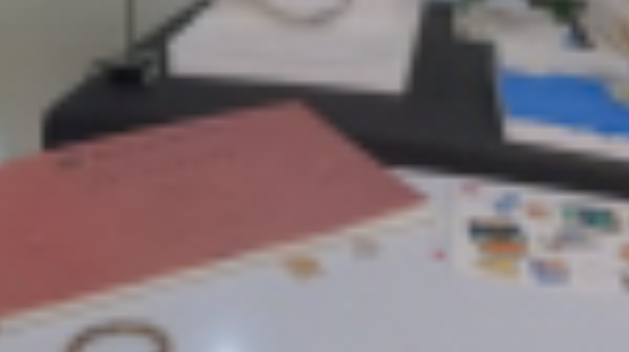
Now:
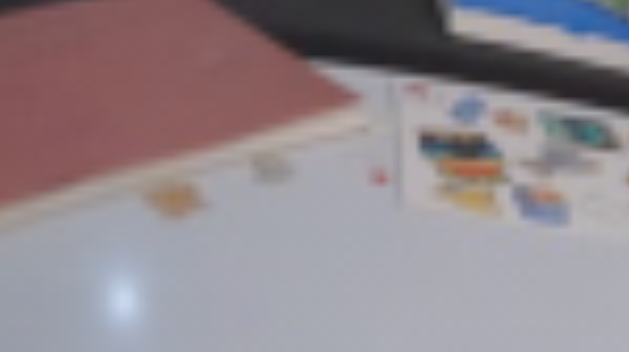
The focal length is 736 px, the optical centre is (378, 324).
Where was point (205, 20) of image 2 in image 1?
[316, 137]
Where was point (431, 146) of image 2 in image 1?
[476, 231]
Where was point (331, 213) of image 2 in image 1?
[404, 277]
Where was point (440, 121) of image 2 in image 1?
[485, 213]
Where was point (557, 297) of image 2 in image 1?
[549, 330]
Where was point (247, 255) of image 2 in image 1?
[349, 302]
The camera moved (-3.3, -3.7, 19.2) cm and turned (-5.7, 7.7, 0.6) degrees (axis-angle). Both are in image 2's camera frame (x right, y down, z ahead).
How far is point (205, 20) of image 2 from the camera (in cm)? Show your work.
Same point in image 1: (316, 137)
Lens distortion: too large to triangulate
Depth by eye ≈ 50.3 cm
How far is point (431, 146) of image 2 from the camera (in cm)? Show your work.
Same point in image 1: (476, 231)
Lens distortion: small
Corrected for the turn = (476, 231) rotated by (5.7, -7.7, -0.6) degrees = (376, 156)
Parallax in x = 376 - 431 = -55 px
Pixels from centre = 376 - 378 = -2 px
Depth = (focal length * move right - pixels from centre * move ahead) / parallax = (736 * (-3.3) - (-2) * 19.2) / (-55) = (-2428.8 - (-38.4)) / (-55) = -2390.4 / (-55) = 43.5 cm
